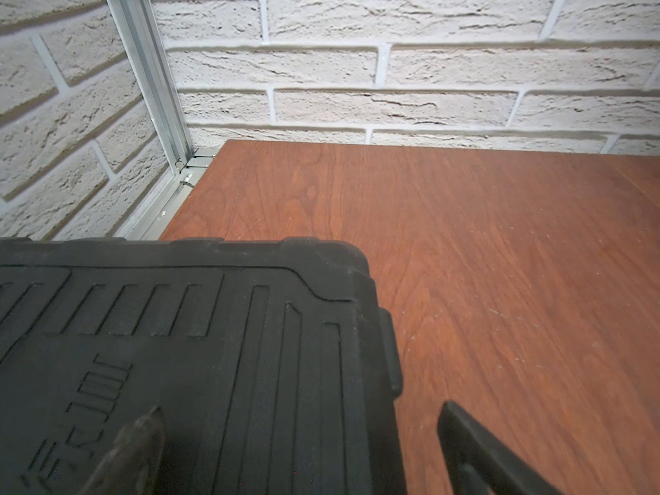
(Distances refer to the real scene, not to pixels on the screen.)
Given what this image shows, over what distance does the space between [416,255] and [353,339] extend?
167 millimetres

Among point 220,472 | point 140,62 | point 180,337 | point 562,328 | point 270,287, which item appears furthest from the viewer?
point 140,62

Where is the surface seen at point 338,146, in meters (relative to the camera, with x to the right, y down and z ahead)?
(0.010, -0.140, 0.420)

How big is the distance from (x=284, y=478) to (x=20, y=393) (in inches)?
4.46

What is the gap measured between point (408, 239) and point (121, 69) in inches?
14.89

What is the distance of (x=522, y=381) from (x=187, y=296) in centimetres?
21.4

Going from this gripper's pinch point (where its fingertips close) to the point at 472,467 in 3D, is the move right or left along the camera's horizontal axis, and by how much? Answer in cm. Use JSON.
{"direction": "right", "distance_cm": 4.9}

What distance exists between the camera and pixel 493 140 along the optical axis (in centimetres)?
41.8

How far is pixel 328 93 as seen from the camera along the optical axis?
0.385 metres

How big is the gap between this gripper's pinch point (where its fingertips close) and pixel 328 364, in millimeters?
23

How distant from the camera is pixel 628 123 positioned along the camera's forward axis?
397mm

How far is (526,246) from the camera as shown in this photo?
28.1 centimetres

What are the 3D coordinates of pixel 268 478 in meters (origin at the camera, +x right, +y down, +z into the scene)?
(-0.020, 0.069, 0.085)

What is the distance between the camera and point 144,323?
124 millimetres

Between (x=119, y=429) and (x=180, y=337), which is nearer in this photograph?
(x=119, y=429)

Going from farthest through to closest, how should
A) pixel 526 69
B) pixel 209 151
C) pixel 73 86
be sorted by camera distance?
1. pixel 209 151
2. pixel 526 69
3. pixel 73 86

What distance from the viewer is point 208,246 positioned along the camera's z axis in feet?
0.526

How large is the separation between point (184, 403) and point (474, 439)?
0.098m

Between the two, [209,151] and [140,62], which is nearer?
[140,62]

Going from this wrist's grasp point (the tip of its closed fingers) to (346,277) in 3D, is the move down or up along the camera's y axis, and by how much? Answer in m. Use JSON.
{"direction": "up", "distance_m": 0.038}

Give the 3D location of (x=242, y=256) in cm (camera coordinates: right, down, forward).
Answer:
(-5.1, 0.5, 15.6)

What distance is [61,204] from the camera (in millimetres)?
249

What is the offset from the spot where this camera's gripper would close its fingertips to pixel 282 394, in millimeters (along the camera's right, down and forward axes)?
(-10, 0, 10)

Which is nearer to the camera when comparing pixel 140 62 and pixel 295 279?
pixel 295 279

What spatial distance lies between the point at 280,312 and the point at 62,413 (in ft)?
0.302

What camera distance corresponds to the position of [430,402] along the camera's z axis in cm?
17.8

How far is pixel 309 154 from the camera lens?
40.4 cm
